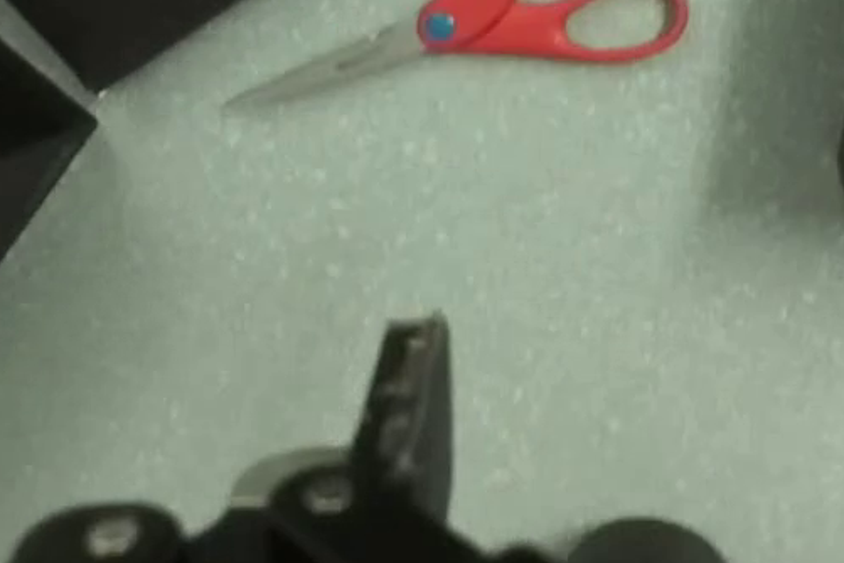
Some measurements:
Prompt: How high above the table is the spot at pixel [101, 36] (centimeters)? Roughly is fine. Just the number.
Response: 2

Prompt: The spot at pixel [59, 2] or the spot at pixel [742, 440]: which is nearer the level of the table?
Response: spot at pixel [742, 440]

